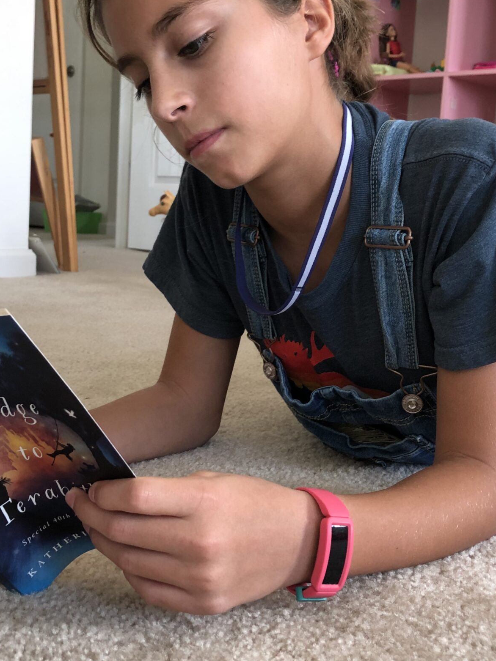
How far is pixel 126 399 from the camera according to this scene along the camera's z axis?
79 cm

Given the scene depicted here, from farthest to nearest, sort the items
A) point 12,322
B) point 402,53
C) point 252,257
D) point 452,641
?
1. point 402,53
2. point 252,257
3. point 452,641
4. point 12,322

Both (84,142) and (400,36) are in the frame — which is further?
(84,142)

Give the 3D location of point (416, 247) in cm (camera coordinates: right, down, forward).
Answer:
(13, -7, 64)

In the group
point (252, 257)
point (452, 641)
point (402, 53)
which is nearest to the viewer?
point (452, 641)

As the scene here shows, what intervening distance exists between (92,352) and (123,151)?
7.25 ft

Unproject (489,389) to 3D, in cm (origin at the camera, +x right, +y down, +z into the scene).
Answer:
(17, 4, 60)

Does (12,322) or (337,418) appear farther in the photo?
(337,418)

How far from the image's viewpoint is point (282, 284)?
73 cm

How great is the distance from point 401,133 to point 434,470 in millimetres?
276

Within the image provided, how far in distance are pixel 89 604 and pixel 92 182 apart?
423 cm

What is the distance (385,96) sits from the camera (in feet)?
9.11

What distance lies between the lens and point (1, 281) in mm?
2227

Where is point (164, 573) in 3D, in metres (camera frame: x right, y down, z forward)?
(-0.05, 0.14, 0.46)

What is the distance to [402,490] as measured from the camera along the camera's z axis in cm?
56

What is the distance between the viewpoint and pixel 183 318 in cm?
81

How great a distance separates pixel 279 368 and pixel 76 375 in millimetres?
440

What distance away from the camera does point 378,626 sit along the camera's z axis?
20.3 inches

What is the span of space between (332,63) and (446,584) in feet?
1.50

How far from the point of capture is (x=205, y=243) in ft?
2.61

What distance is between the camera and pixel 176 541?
17.7 inches

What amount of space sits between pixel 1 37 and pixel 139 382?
1.55 metres
